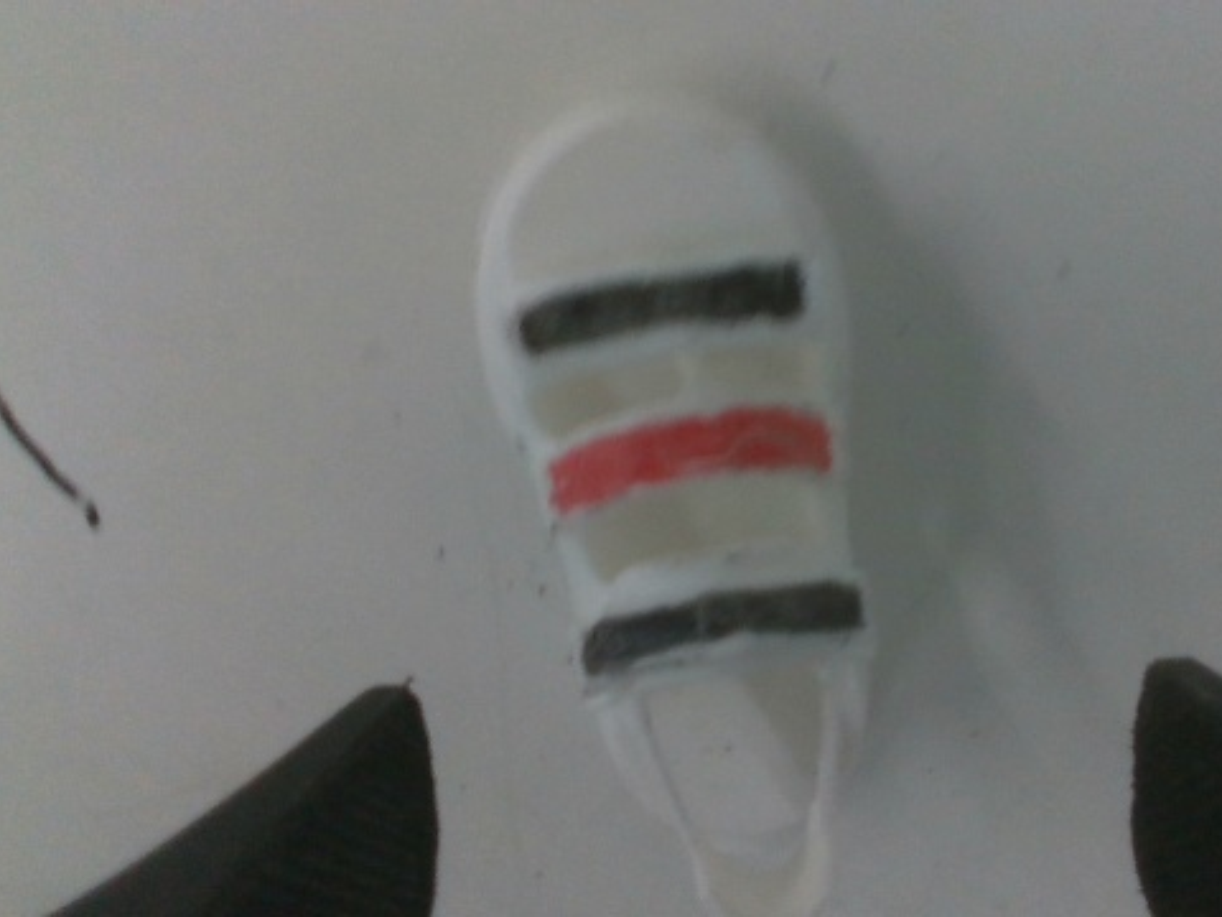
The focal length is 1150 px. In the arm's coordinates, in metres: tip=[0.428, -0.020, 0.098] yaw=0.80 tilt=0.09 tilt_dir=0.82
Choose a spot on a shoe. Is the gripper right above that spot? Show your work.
Shoe: at (688, 551)
Spot straight below the gripper: (754, 535)
Offset right in the image ≈ -0.009 m
Offset up in the image ≈ -0.002 m
Image right, in the arm's axes = (cos(yaw), sin(yaw)) = (cos(0.80), sin(0.80)) = (0.697, 0.717)
Image up, in the arm's axes = (-sin(yaw), cos(yaw)) = (-0.717, 0.697)
Move = offset right * image right + offset up * image up = -0.009 * (0.697, 0.717) + (-0.002) * (-0.717, 0.697) = (-0.005, -0.008) m
Target = tip + move = (0.428, -0.020) + (-0.005, -0.008) = (0.423, -0.028) m
Distance to move = sqrt((-0.005)^2 + (-0.008)^2) = 0.009 m
Lined up (within 0.02 m)? 0.009 < 0.02, so yes
